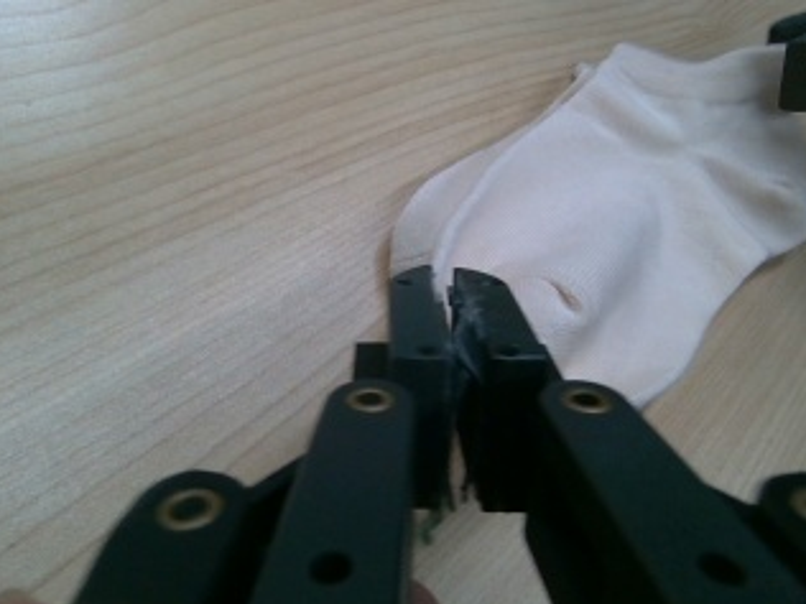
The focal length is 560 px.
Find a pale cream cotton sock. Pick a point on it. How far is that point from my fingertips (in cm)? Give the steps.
Where the fingertips would meet: at (435, 342), depth: about 11.4 cm
Pale cream cotton sock: at (626, 207), depth: about 16.7 cm
Forward = object depth - fingertip depth = 16.7 - 11.4 = 5.3 cm
Right of the fingertips: about 6.2 cm
Down from the fingertips: about -3.7 cm
Total distance = sqrt(forward^2 + right^2 + down^2) = sqrt(5.3^2 + 6.2^2 + (-3.7)^2) = 9.0 cm
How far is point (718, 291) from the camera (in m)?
0.176
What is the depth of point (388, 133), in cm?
16.4
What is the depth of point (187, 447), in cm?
10.5
